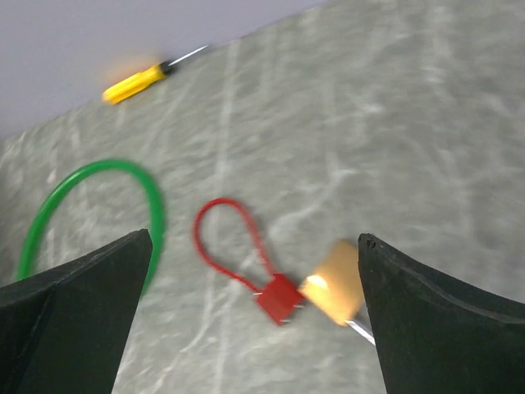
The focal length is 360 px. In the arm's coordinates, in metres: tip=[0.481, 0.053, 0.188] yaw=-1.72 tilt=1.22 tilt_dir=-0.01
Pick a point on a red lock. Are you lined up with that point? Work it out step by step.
Red lock: at (279, 297)
Spot straight below the gripper: (328, 276)
Error right in the picture ≈ -0.042 m
Error up in the picture ≈ -0.016 m
Picture right, in the arm's axes = (cos(yaw), sin(yaw)) = (cos(-1.72), sin(-1.72)) = (-0.149, -0.989)
Picture up, in the arm's axes = (-sin(yaw), cos(yaw)) = (0.989, -0.149)
Move = error right * picture right + error up * picture up = -0.042 * (-0.149, -0.989) + (-0.016) * (0.989, -0.149) = (-0.010, 0.044) m
Target = tip + move = (0.481, 0.053) + (-0.010, 0.044) = (0.471, 0.097) m
Distance to move = sqrt((-0.010)^2 + 0.044^2) = 0.045 m
Lined up (within 0.02 m)? 0.045 >= 0.02, so no
